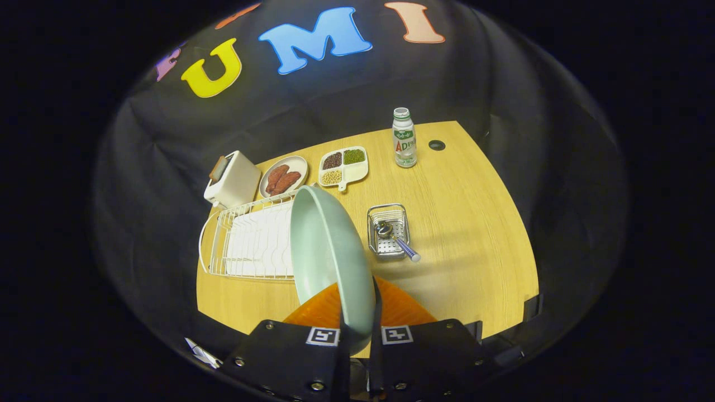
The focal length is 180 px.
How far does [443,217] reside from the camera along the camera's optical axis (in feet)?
1.318

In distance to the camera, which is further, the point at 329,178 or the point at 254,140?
the point at 254,140

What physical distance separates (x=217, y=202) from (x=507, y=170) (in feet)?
3.983

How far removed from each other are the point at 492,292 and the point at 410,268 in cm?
20.0

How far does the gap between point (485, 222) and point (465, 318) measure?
0.254m

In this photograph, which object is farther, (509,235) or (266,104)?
(266,104)

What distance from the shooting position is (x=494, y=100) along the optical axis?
49.0 cm

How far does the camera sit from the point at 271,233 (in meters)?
0.481

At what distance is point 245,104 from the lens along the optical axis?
19.15 inches

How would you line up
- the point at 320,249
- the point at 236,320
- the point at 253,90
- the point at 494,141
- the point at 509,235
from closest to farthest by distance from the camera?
the point at 320,249 < the point at 509,235 < the point at 236,320 < the point at 253,90 < the point at 494,141

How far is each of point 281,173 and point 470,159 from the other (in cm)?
63.7

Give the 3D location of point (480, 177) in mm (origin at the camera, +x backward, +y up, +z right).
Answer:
(-433, 100, 330)

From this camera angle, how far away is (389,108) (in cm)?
62.4

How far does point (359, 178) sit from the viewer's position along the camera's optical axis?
0.508 meters

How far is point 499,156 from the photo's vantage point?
66.4cm

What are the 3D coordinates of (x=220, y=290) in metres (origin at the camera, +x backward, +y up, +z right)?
(-0.429, -0.332, -0.498)

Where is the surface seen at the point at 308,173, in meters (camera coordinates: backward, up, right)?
(-0.591, 0.133, -0.183)

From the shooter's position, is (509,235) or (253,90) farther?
(253,90)

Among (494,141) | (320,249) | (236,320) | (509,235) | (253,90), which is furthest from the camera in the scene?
(494,141)

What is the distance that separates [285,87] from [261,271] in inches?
27.89

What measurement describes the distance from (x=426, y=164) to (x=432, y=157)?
0.130 ft

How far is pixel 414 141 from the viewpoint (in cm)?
42.3

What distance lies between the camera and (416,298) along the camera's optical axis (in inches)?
12.39
